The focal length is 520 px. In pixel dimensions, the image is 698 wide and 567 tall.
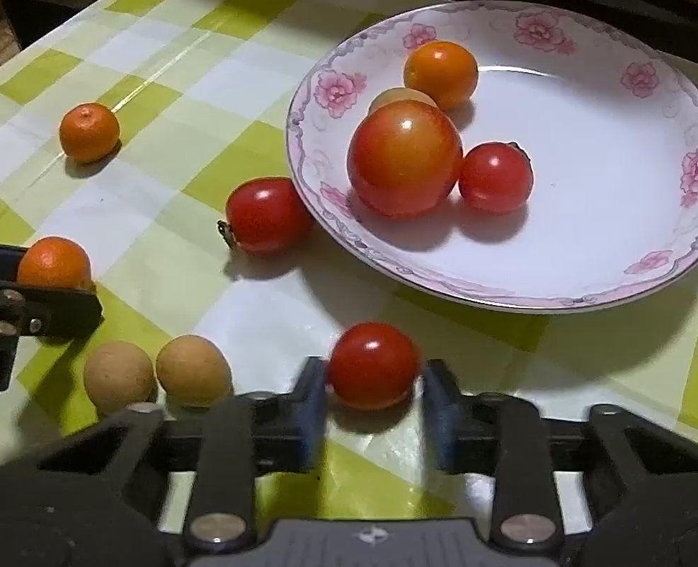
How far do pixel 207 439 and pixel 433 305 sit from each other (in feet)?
0.41

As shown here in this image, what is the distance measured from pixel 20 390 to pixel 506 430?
194 mm

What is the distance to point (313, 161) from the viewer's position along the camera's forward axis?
7.98 inches

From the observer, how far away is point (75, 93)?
29.9 cm

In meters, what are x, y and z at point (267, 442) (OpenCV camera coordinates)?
(-0.016, 0.031, 0.098)

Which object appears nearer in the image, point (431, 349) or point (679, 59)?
point (431, 349)

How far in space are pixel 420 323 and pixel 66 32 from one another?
37.5cm

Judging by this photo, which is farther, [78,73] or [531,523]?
[78,73]

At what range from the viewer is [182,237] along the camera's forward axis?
0.22 meters

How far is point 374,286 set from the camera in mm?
200

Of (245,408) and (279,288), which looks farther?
(279,288)

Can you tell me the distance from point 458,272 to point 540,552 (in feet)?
0.46

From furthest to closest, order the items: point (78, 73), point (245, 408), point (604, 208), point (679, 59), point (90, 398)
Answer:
point (78, 73), point (679, 59), point (604, 208), point (90, 398), point (245, 408)

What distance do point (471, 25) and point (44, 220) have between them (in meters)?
0.24

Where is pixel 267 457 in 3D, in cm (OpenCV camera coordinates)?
(-1.6, 3.4, 9.9)

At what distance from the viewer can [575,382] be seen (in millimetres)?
168

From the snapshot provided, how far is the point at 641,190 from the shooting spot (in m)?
0.20

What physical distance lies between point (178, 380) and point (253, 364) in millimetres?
30

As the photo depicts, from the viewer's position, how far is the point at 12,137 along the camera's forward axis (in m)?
0.28

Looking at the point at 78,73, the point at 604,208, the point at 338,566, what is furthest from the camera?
the point at 78,73

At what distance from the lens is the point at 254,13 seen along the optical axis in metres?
0.32

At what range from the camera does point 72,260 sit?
19.3 cm

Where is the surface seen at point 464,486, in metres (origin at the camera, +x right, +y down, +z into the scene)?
(0.035, 0.064, 0.155)
